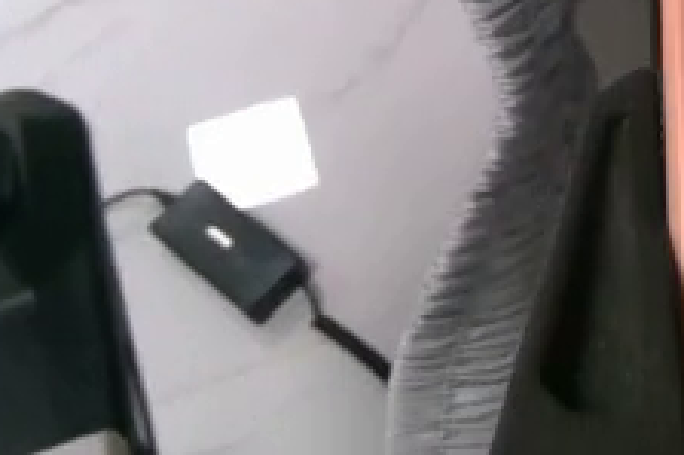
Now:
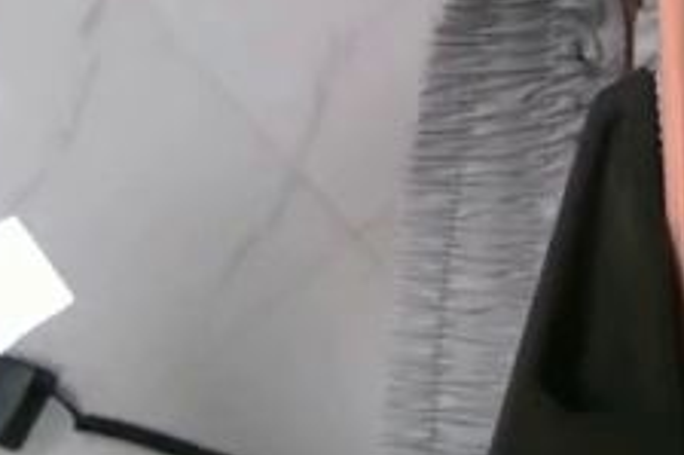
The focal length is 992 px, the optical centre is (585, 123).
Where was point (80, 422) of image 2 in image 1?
[318, 320]
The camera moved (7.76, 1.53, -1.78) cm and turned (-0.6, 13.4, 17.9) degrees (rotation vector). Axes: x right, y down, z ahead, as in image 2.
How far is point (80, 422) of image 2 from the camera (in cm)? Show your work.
Match in image 1: (318, 320)
Lens distortion: too large to triangulate
Depth by eye ~ 114.7 cm
